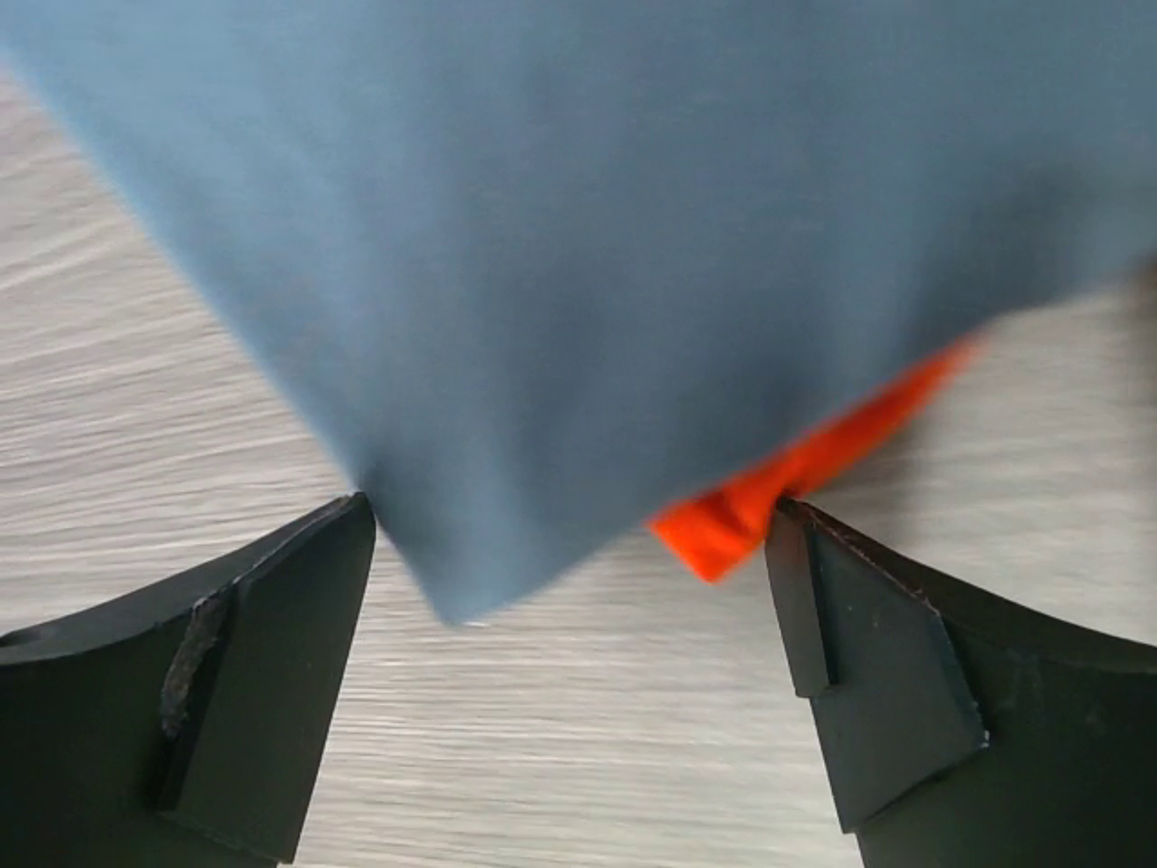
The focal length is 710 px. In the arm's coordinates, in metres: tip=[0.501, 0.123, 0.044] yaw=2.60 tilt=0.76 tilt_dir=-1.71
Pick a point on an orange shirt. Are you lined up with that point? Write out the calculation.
Orange shirt: pixel (716, 528)
Going straight down, the gripper lands at: (603, 491)
Gap right in the picture ≈ 0.028 m
Gap up in the picture ≈ -0.004 m
Picture right, in the arm's axes = (cos(yaw), sin(yaw)) = (cos(2.60), sin(2.60)) = (-0.857, 0.516)
Picture up, in the arm's axes = (-sin(yaw), cos(yaw)) = (-0.516, -0.857)
Move = gap right * picture right + gap up * picture up = 0.028 * (-0.857, 0.516) + (-0.004) * (-0.516, -0.857) = (-0.022, 0.018) m
New position = tip + move = (0.501, 0.123) + (-0.022, 0.018) = (0.479, 0.141) m
Length of the move = sqrt((-0.022)^2 + 0.018^2) = 0.028 m
Lined up (within 0.02 m)? 0.028 >= 0.02, so no
